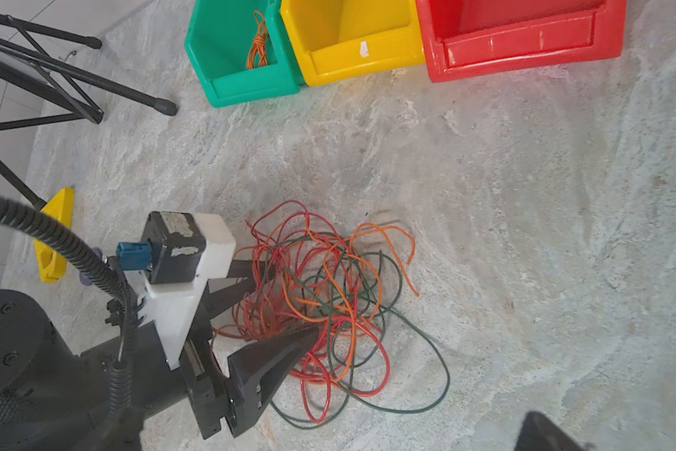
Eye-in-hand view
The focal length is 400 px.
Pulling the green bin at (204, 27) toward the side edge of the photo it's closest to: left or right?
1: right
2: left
2
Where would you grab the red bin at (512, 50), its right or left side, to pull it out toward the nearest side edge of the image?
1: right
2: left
1
